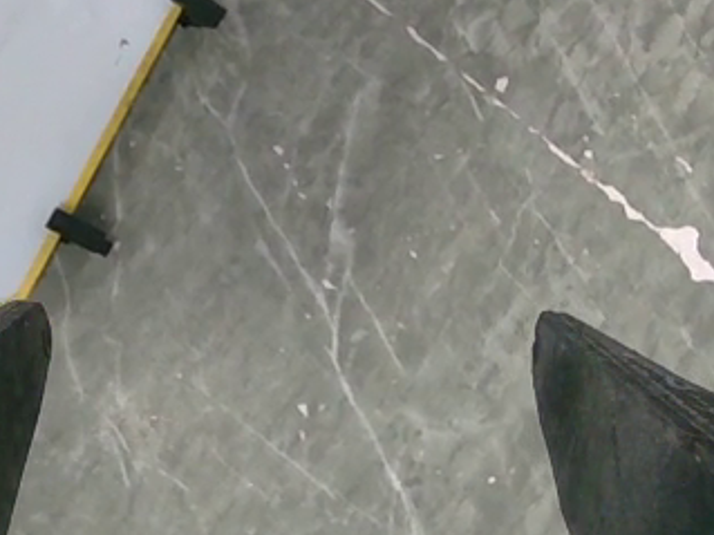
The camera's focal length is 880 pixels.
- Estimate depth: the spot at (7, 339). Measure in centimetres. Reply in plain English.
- That's 12.7 centimetres.
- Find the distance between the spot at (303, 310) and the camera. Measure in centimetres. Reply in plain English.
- About 47.6 centimetres.
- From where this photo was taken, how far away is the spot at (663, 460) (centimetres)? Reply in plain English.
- I'd estimate 10.0 centimetres.
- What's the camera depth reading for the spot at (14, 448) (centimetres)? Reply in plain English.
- Estimated at 13.2 centimetres.
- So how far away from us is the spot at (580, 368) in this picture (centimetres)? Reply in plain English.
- 12.8 centimetres or so.
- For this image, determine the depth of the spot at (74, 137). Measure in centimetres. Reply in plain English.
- The camera is 47.6 centimetres from the spot at (74, 137).
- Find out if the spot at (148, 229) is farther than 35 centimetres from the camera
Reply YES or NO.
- YES
